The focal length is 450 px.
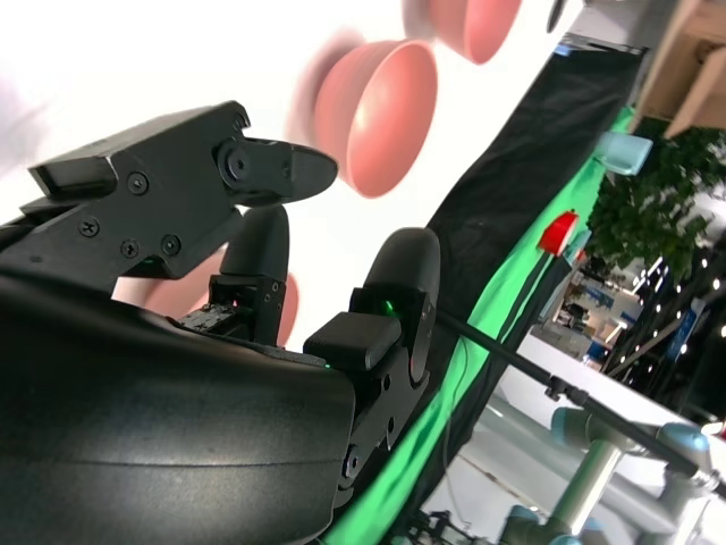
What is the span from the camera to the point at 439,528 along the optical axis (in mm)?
1167

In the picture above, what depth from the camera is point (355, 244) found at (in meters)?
0.50

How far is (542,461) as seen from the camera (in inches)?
61.82

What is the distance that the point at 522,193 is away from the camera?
36.06 inches

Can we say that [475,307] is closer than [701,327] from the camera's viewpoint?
Yes

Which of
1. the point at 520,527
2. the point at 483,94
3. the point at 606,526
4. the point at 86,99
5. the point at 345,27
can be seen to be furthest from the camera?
the point at 606,526

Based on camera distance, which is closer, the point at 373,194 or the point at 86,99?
the point at 86,99

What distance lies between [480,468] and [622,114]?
1464 mm

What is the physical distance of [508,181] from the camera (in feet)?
3.07

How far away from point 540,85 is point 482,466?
1521 millimetres

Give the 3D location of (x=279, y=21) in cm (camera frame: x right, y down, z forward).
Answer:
(-5.4, -16.0, 28.0)

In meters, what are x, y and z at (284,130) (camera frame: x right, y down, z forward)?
(-0.060, -0.106, 0.328)

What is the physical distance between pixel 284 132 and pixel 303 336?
247 mm

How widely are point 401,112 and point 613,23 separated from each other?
1760 mm

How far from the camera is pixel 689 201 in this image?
3464 millimetres

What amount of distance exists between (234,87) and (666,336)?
617.5 centimetres

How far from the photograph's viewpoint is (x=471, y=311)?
88.4 cm

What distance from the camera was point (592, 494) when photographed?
1.13 m

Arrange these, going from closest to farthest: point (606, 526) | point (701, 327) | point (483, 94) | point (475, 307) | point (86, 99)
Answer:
1. point (86, 99)
2. point (483, 94)
3. point (475, 307)
4. point (606, 526)
5. point (701, 327)

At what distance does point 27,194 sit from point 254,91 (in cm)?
14.4

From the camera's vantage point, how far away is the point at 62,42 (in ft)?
0.64

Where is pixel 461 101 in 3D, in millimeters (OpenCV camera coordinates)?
(117, -213, 550)

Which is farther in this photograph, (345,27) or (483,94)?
(483,94)
